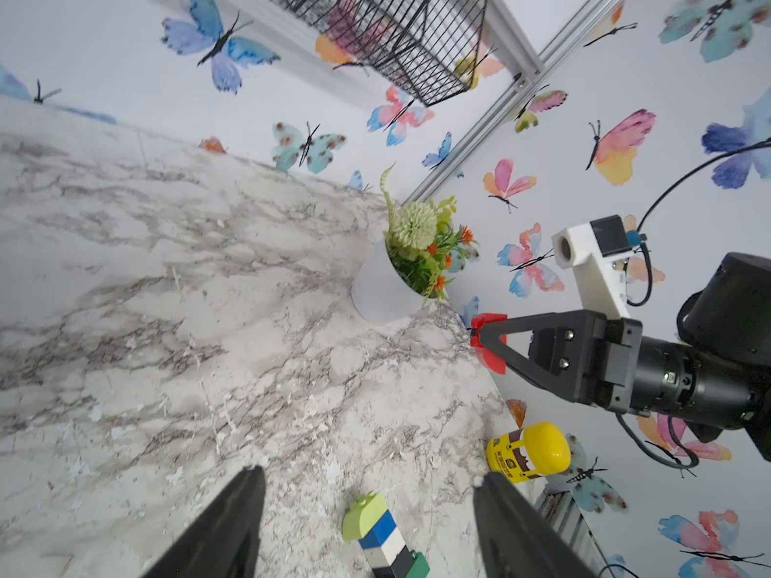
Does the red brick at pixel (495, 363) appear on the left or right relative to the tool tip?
Right.
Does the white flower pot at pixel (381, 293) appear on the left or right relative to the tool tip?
Right.
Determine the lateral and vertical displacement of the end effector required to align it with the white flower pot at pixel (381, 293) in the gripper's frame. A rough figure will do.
2 cm to the right / 13 cm down.
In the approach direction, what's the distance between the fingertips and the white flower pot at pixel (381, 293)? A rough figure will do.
39 cm.
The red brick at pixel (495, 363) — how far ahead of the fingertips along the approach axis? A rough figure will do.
14 cm.
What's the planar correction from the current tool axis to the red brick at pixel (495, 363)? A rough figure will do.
10 cm to the right / 7 cm down.
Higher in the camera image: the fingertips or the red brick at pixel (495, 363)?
The red brick at pixel (495, 363).
